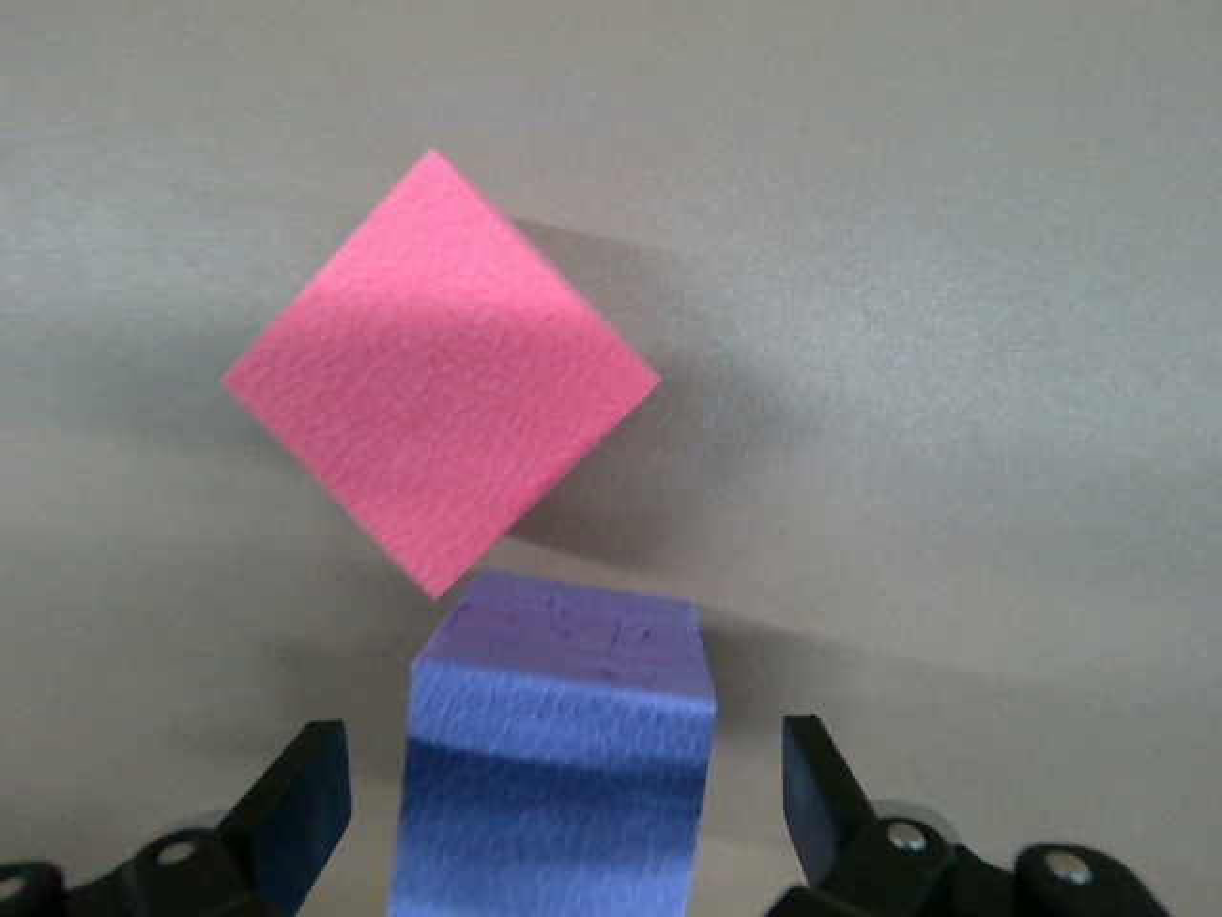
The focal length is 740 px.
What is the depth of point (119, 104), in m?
0.192
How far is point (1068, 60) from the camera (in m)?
0.177
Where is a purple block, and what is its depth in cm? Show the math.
Pixel: (566, 707)
Edges: (410, 741), (704, 770)
Size in the image = √((704 - 410)² + (770 - 741)²) = 295 px
True size ≈ 5.5 cm
Distance = focal length × true size / size in the image = 740 × 5.5 / 295 = 13.8 cm
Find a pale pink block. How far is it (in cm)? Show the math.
Pixel: (440, 377)
Edges: (328, 264), (547, 488)
Size in the image = √((547 - 328)² + (488 - 264)²) = 313 px
True size ≈ 5.8 cm
Distance = focal length × true size / size in the image = 740 × 5.8 / 313 = 13.7 cm
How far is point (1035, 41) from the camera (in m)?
0.177
